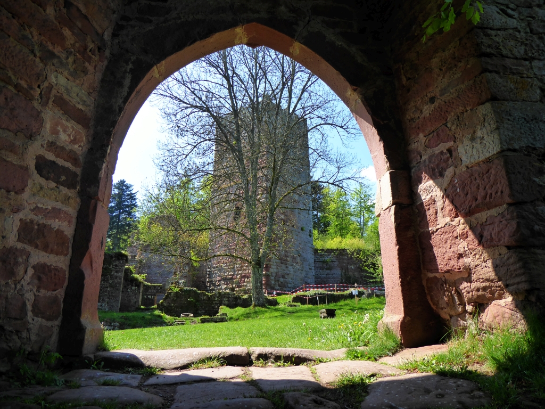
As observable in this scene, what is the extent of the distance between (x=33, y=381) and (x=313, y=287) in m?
14.6

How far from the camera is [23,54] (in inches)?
91.1

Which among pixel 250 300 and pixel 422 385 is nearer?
pixel 422 385

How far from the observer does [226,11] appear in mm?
3289

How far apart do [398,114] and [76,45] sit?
265 cm

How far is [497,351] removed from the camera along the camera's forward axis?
202 cm

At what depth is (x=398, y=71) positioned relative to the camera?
3.34m

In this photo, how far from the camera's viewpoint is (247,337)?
5141 mm

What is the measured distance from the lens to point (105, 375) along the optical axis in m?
2.29

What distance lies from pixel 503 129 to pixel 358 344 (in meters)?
2.01

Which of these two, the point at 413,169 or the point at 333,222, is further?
the point at 333,222

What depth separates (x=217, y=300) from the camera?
1309 centimetres

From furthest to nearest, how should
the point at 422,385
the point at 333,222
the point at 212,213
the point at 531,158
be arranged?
the point at 333,222
the point at 212,213
the point at 531,158
the point at 422,385

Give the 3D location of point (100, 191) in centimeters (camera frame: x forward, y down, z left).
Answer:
(274, -9, 126)

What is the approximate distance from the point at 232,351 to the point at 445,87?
101 inches

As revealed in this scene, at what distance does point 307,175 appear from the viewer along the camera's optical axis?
14.1m

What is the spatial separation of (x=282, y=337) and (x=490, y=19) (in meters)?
3.81

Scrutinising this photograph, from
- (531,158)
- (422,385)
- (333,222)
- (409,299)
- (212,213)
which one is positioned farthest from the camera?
(333,222)

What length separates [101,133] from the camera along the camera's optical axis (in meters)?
2.83

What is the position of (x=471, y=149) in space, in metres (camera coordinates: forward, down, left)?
(2.51, -0.37, -1.34)

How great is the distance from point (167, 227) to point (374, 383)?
10609mm

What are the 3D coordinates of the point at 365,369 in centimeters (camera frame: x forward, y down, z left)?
(227, 101, -57)

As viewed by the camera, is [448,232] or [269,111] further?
[269,111]
